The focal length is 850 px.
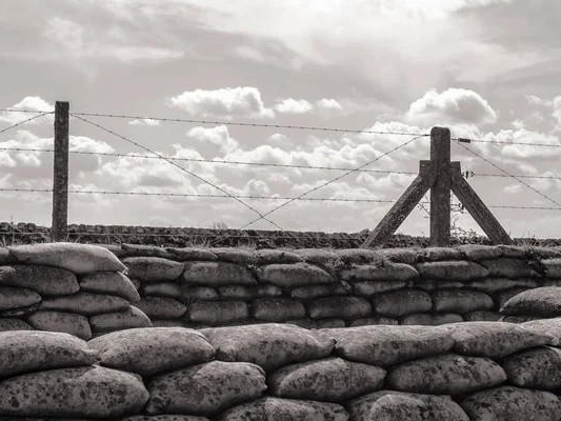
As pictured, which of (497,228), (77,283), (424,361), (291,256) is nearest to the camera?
(424,361)

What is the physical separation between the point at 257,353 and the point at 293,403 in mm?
262

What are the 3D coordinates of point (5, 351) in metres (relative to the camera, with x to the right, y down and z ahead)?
(-1.02, 0.52, 3.12)

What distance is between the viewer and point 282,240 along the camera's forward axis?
918 cm

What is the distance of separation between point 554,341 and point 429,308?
119 inches

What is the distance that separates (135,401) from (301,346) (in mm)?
773

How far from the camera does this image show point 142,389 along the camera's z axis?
10.5ft

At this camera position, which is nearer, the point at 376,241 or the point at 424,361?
the point at 424,361

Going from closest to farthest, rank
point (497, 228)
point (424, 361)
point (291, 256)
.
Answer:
point (424, 361), point (291, 256), point (497, 228)

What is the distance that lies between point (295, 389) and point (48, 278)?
2718 millimetres

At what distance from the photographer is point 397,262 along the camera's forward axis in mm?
7342

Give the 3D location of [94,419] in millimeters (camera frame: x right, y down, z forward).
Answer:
(-691, 775, 3134)

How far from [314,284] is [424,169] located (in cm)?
215

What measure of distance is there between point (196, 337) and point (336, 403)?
65cm

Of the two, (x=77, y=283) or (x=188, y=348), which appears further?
(x=77, y=283)

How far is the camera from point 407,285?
734 cm

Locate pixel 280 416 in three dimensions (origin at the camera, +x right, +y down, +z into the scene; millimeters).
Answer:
(0, 807, 3321)

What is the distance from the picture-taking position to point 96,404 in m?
3.09

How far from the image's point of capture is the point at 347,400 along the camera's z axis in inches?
142

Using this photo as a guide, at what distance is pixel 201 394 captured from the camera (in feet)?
10.7

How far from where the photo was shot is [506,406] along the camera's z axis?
152 inches

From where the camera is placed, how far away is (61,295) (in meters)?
5.69

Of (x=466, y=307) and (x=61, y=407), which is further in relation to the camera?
(x=466, y=307)
